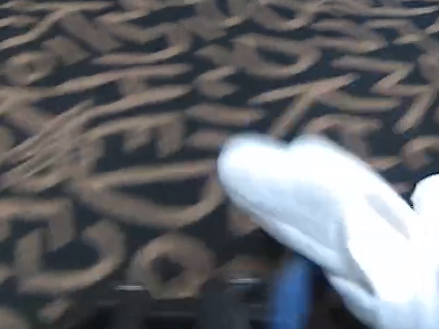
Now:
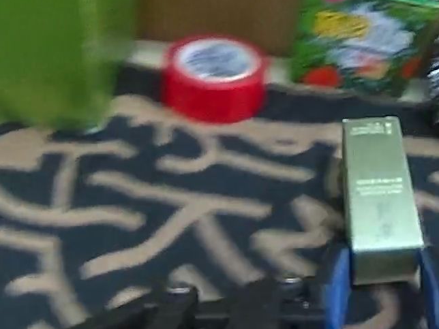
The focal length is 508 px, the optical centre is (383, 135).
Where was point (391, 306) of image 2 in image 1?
[181, 45]
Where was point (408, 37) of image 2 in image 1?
out of view
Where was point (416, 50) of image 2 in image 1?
out of view
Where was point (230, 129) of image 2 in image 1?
out of view
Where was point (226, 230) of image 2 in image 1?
[81, 20]
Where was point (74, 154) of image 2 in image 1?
out of view
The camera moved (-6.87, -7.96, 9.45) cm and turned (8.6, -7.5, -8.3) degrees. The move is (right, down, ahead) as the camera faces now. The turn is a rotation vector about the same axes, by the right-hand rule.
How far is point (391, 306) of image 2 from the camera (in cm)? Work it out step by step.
Same point in image 1: (181, 45)
Lens distortion: too large to triangulate
Depth by eye ≈ 16.7 cm
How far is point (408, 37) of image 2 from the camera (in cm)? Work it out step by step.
Same point in image 1: out of view, so can't triangulate
Depth by eye ≈ 23.1 cm
